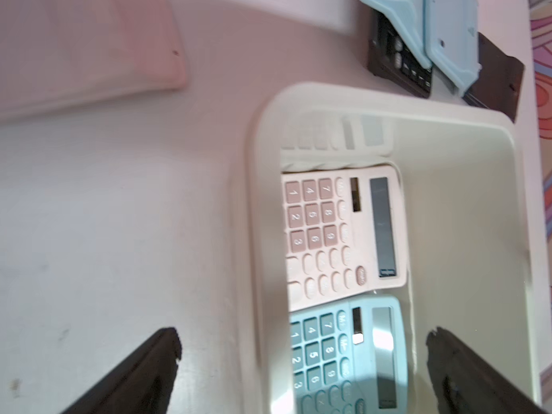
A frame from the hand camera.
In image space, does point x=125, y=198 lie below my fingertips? no
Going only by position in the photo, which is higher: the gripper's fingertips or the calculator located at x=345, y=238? the calculator located at x=345, y=238
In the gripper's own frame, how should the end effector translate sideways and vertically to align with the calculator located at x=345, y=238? right: 4.3 centimeters; down: 6.4 centimeters
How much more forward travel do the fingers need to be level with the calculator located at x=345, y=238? 14.9 centimeters
